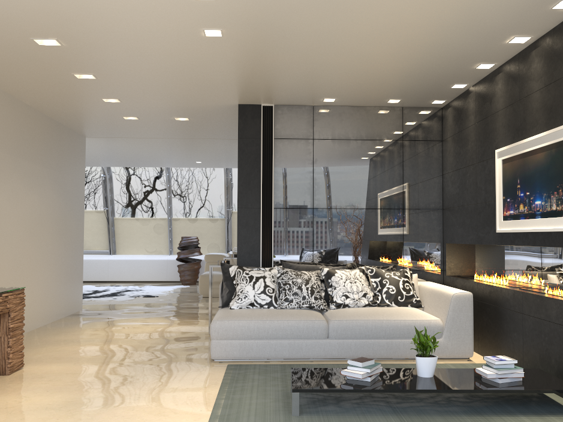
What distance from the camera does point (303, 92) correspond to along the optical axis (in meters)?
6.16

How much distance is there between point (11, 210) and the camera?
251 inches

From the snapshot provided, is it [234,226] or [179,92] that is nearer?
[179,92]

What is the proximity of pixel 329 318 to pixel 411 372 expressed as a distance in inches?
54.6

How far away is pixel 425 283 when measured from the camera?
6361 mm

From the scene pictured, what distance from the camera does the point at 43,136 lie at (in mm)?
7294

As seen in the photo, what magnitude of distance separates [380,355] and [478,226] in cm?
173

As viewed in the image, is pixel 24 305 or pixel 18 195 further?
pixel 18 195

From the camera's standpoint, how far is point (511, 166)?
4.87m

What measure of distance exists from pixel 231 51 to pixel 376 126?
8.49ft

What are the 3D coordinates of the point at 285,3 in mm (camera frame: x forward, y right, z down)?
(3811, 26, -1485)

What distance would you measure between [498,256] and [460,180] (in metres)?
0.97

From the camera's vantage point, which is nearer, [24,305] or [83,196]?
[24,305]

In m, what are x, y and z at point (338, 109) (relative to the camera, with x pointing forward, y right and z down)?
(6.75, 0.72, -1.29)

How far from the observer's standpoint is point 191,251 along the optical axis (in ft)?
44.1

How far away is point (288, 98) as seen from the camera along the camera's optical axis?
6.40 m

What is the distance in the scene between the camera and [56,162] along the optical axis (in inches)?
305

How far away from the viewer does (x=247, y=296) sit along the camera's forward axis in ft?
18.8

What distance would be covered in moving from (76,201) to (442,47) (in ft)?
20.6

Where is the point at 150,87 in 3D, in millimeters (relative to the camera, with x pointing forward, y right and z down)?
(6004, -1476, -1385)

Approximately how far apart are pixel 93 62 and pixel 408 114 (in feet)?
12.5

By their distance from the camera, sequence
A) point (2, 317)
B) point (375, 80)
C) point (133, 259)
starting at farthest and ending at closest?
point (133, 259), point (375, 80), point (2, 317)

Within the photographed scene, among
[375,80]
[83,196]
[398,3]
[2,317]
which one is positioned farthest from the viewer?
[83,196]
